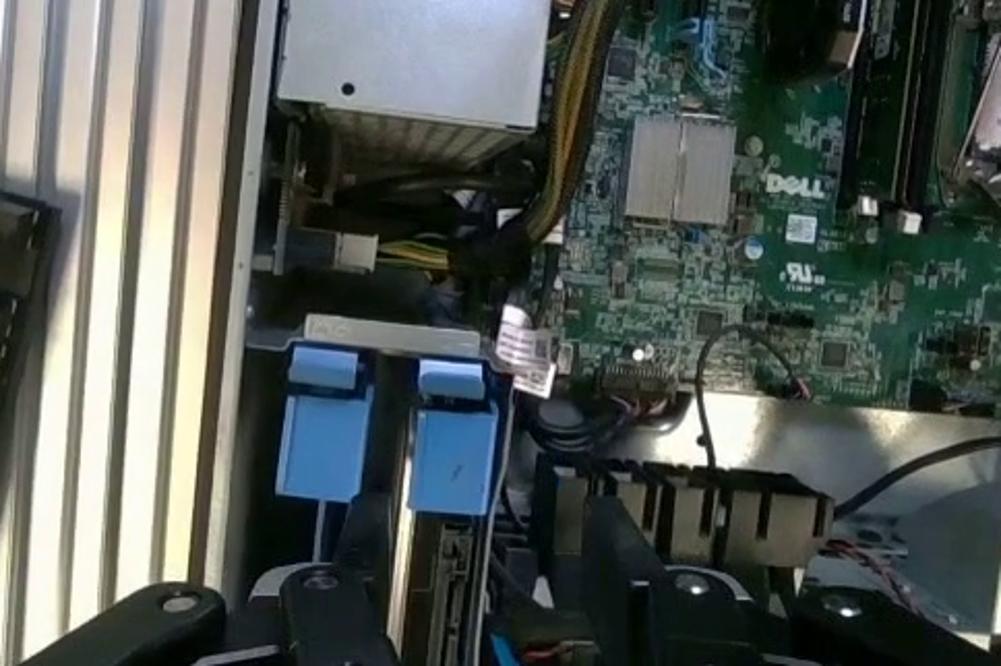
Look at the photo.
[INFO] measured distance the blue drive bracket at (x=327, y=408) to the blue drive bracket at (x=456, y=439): 3.4 cm
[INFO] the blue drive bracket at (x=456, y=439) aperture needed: 2.1 cm
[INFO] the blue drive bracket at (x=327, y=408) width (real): 2.1 cm
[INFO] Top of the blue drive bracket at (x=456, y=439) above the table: 16.1 cm
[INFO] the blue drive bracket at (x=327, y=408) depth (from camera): 20.6 cm
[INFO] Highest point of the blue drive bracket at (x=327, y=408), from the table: 16.2 cm
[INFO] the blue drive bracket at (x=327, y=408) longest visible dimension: 3.8 cm
